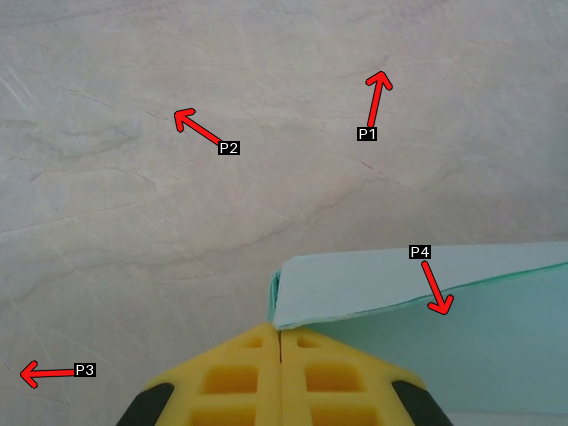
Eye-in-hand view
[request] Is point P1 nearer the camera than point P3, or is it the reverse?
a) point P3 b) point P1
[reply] a)
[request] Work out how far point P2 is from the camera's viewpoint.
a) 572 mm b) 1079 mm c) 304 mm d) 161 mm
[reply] c)
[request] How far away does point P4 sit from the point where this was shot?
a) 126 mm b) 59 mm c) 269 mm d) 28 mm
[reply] a)
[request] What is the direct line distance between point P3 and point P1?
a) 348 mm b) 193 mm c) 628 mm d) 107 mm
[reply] a)
